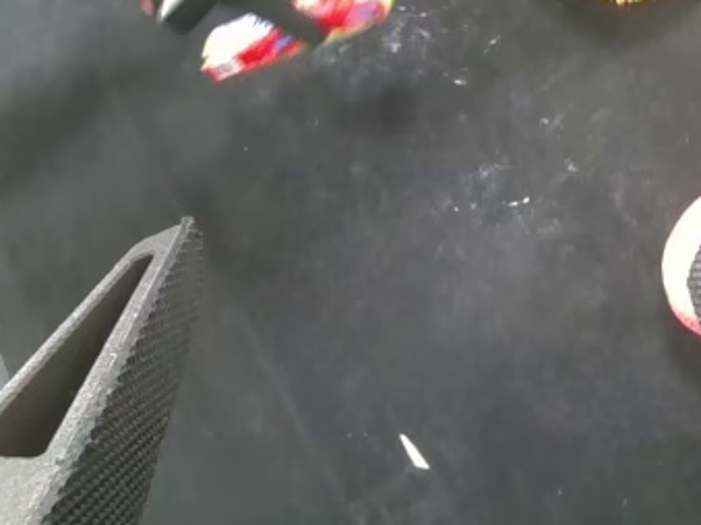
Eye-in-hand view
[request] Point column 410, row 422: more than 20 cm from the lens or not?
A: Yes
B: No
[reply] A
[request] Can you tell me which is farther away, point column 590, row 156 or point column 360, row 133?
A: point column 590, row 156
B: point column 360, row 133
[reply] B
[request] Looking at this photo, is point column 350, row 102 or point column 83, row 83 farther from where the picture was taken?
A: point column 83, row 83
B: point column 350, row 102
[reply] A
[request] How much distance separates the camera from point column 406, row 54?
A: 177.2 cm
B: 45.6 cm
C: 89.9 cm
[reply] B
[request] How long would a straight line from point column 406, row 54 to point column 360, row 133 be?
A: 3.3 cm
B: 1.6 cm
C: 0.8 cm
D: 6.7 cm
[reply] D
